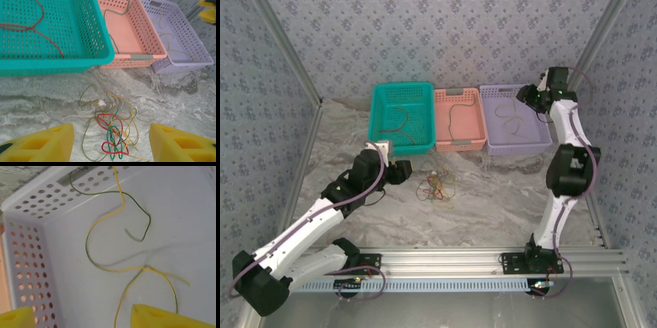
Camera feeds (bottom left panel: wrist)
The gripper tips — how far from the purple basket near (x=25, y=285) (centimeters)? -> 18.3 cm
